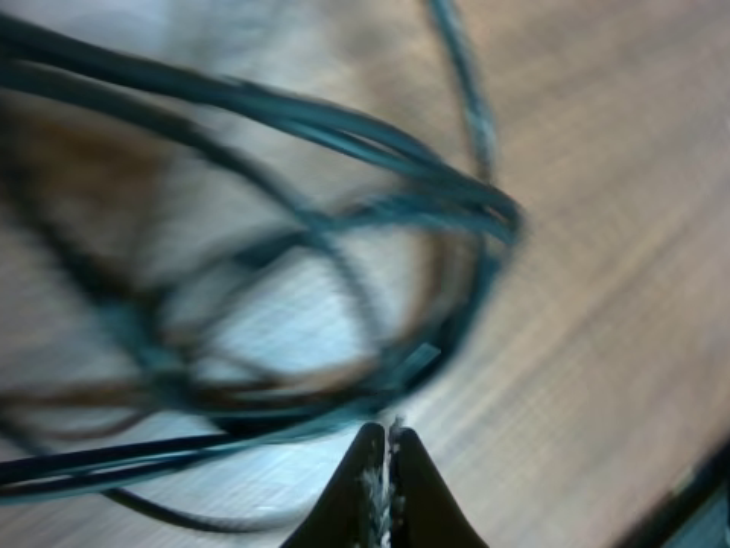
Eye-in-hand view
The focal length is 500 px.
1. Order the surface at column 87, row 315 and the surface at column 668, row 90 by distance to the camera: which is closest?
surface at column 87, row 315
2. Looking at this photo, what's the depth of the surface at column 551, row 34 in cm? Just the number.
16.0
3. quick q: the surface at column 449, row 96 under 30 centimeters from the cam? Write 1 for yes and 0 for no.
1
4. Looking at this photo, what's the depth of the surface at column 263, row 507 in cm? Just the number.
17.1
